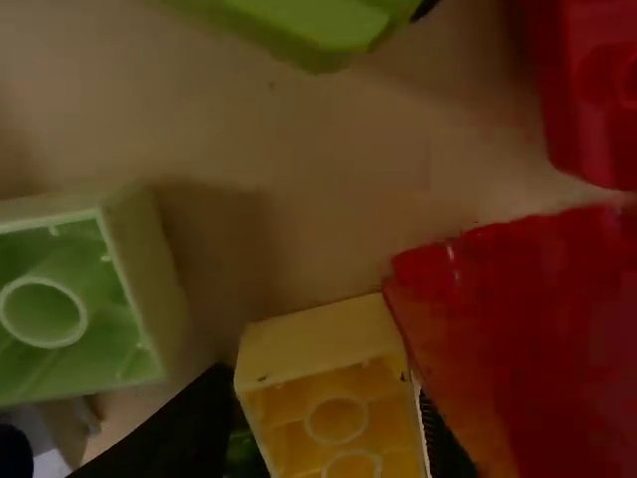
Estimate how far from the lens the yellow plastic brick near x=333, y=399 is. Round it. -> 8 centimetres
Estimate how far from the lens the spot at x=340, y=389 is. Round it. -> 8 centimetres
Estimate how far from the lens the spot at x=243, y=52 is. Round it. -> 7 centimetres
Estimate how far from the lens the spot at x=530, y=80 is. Round it. -> 8 centimetres
Estimate how far from the lens the spot at x=172, y=100 is. Round it. -> 7 centimetres
Estimate how far from the lens the spot at x=498, y=172 is. Round it. -> 9 centimetres
From the camera, how far is the spot at x=133, y=202? Round it. -> 7 centimetres
